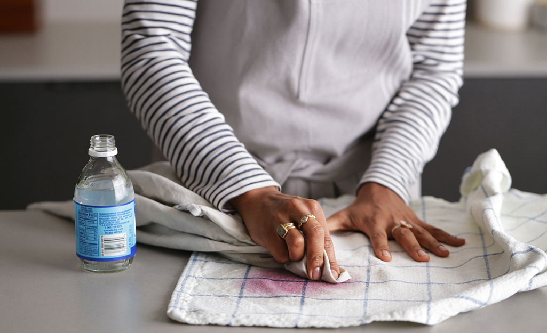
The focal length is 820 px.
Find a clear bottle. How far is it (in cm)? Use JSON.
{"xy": [104, 210], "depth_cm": 102.3}
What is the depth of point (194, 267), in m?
1.077
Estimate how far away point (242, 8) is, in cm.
127.3
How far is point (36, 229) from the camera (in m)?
1.217
